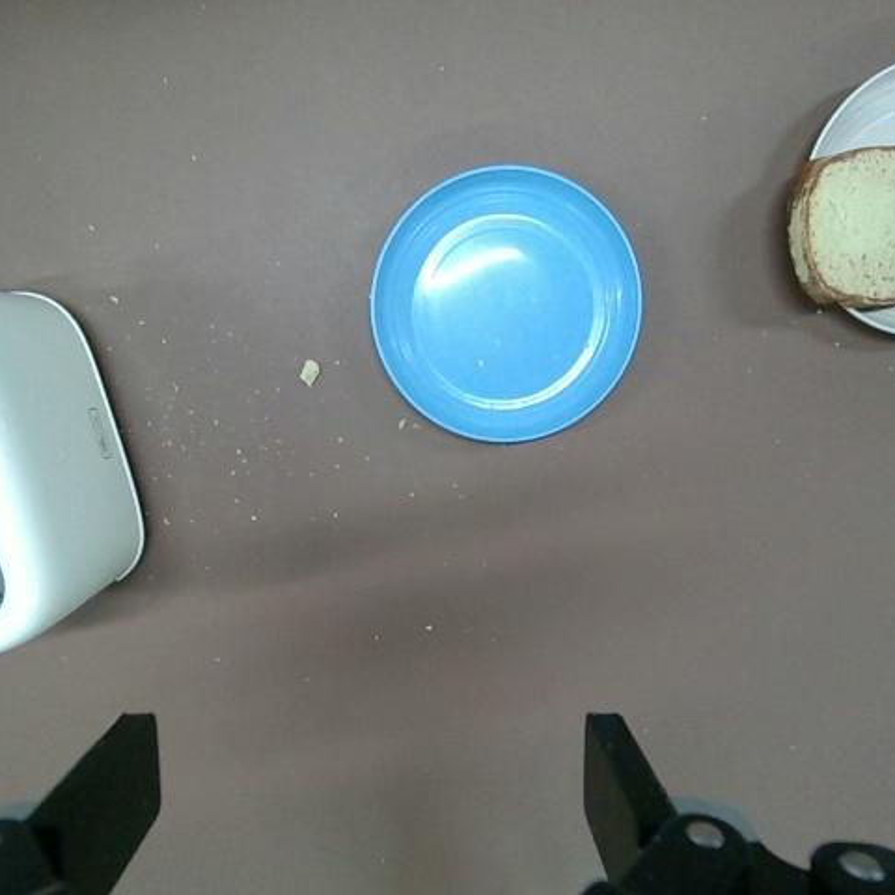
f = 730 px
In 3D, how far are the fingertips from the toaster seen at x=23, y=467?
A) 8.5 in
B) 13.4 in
B)
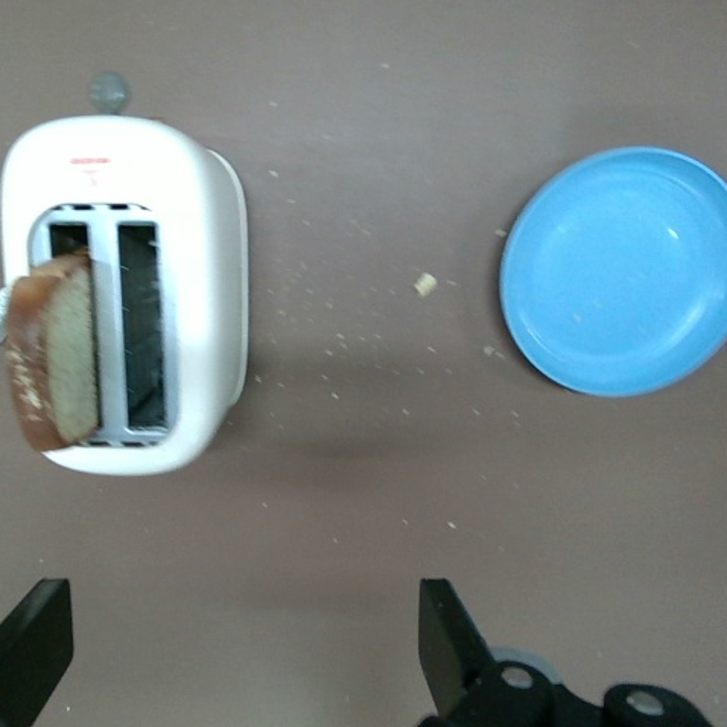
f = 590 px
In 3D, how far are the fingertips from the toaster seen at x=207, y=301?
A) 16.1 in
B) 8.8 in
B)
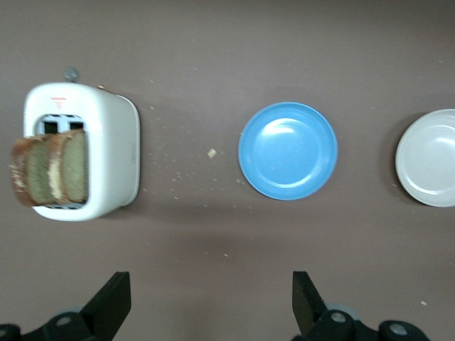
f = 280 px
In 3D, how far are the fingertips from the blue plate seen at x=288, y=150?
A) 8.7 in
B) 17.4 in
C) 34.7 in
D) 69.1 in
B)
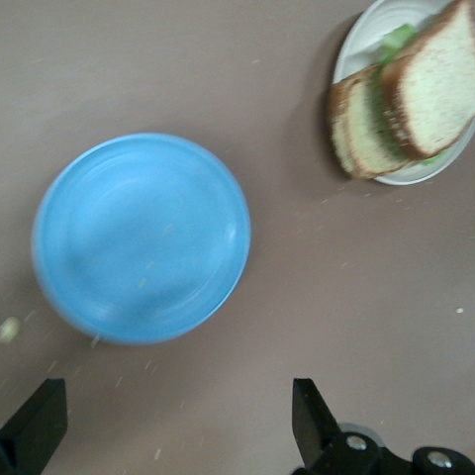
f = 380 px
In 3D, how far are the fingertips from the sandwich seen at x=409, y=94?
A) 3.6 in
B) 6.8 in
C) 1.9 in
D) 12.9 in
D)
